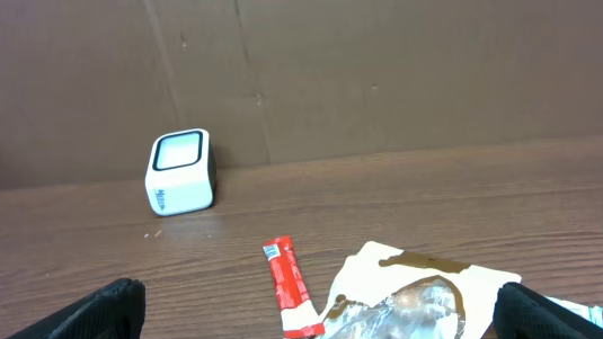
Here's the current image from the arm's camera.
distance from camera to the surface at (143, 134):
67.9 centimetres
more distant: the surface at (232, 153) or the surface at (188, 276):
the surface at (232, 153)
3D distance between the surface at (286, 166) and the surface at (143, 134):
26.9 centimetres
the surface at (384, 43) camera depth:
55.1 centimetres
